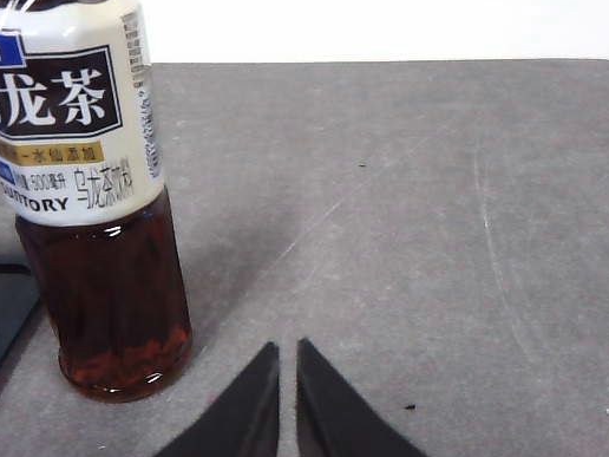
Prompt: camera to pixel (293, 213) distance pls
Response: 385 millimeters.

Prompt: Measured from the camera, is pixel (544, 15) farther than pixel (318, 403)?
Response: Yes

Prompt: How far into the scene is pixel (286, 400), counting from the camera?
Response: The camera is 249 millimeters from pixel (286, 400).

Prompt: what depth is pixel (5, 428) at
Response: That's 233 millimeters.

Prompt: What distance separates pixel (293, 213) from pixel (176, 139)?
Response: Close to 166 millimeters.

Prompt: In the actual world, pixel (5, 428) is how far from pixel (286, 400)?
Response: About 126 millimeters apart.

